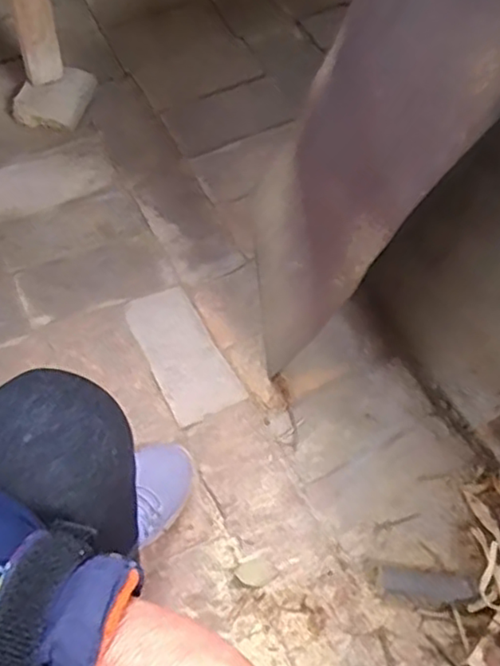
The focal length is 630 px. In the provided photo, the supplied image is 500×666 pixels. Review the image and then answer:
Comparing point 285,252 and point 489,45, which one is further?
point 285,252

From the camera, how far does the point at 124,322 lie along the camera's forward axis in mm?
923

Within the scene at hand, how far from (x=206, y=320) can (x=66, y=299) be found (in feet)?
0.714

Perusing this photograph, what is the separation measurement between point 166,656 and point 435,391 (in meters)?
0.760

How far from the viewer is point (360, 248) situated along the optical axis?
2.267 ft

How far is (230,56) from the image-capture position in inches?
46.44

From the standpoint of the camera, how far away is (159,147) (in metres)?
1.091

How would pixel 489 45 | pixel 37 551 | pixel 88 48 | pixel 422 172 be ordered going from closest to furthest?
pixel 37 551 < pixel 489 45 < pixel 422 172 < pixel 88 48

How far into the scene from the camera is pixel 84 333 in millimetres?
902

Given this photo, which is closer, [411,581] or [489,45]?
[489,45]

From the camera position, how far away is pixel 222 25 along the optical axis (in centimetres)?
120.4

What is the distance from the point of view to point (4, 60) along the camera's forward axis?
1130mm

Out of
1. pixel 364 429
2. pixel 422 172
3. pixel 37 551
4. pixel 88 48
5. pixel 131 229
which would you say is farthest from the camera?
pixel 88 48

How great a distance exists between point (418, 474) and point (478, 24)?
1.849 ft

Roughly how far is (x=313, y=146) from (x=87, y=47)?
594 millimetres

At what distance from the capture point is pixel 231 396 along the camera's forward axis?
0.896m

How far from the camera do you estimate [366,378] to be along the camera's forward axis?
36.60 inches

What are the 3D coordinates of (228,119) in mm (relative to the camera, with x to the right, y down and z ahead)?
(-40, -395, 1128)

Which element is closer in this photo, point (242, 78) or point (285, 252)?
point (285, 252)

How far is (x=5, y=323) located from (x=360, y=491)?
54.9 centimetres

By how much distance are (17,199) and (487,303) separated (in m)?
0.731

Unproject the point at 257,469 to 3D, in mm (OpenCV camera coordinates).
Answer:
(7, 179, 851)

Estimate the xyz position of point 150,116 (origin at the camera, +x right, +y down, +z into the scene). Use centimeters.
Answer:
(-18.3, -39.7, 110.6)
